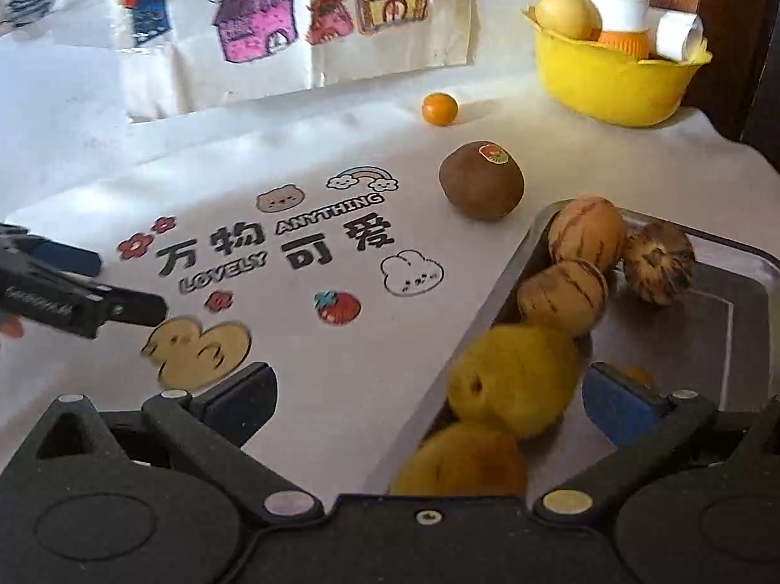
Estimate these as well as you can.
How far is the yellow round fruit at (563, 11) from me, looking through this camera, in centimeters? Just the number.
39.0

Is the kiwi at (482, 183)'s width under 8 centimeters?
Yes

Work out how far the bowl is from the camera's viewpoint. [centimeters] Just the number.
41.6

Which of the kiwi at (482, 183) and the orange at (440, 108) is the camera farther from?
orange

